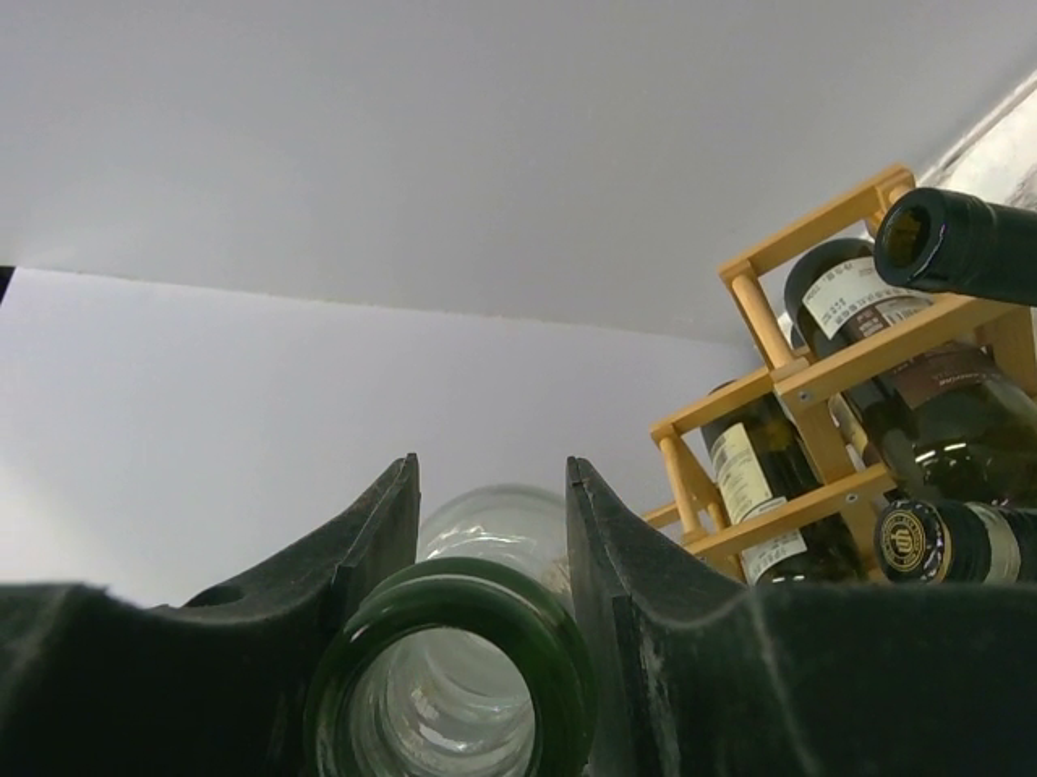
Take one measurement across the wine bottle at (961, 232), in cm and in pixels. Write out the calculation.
Physical size ~ 2.7 cm
Edge pixels: (953, 291), (967, 195)
Apparent size = sqrt((967 - 953)**2 + (291 - 195)**2) = 97 px
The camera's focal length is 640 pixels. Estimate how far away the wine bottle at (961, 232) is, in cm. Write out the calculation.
Distance from the camera = focal length * physical size / apparent size = 640 * 2.7 / 97 = 17.8 cm
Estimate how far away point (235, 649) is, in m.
0.051
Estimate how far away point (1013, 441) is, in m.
0.294
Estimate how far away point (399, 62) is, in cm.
50.4
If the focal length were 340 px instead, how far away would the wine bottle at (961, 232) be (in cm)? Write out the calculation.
Distance from the camera = focal length * physical size / apparent size = 340 * 2.7 / 97 = 9.5 cm
